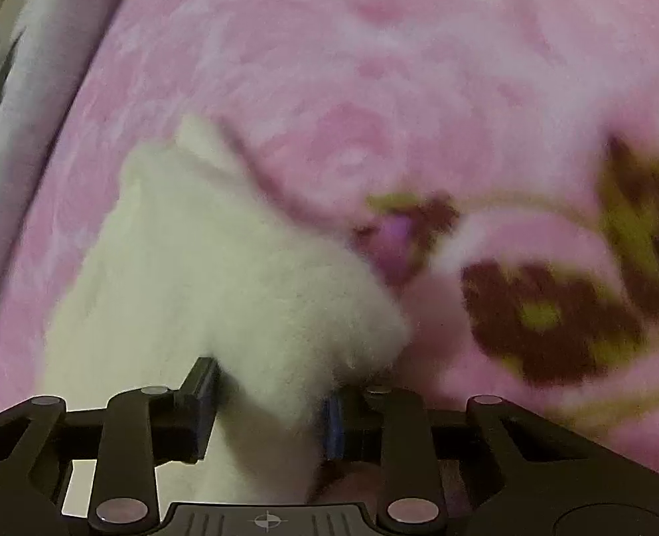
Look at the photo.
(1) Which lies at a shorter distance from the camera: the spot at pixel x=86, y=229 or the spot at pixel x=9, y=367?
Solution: the spot at pixel x=86, y=229
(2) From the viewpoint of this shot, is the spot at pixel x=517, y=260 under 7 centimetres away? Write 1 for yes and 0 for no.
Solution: 0
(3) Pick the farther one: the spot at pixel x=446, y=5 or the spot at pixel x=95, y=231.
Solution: the spot at pixel x=95, y=231
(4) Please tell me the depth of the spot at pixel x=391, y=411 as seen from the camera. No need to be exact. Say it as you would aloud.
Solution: nine centimetres
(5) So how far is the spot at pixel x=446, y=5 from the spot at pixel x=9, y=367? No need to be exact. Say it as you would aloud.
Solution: fifty-nine centimetres
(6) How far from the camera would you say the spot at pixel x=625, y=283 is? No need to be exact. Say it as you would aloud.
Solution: nine centimetres
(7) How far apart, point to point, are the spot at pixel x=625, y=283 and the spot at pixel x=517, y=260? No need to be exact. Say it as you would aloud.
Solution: three centimetres
